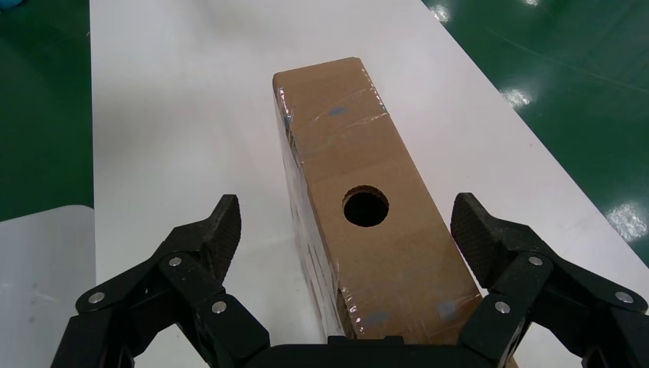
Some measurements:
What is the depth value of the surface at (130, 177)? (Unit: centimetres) Its depth is about 41.5 centimetres.
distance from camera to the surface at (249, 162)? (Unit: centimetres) 41.9 centimetres from the camera.
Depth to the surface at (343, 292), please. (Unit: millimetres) Its depth is about 128 millimetres.
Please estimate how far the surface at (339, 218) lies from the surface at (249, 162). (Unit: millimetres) Roughly 297 millimetres in a straight line.
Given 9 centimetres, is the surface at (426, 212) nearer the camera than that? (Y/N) N.
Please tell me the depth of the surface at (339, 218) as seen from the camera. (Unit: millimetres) 143 millimetres, roughly.
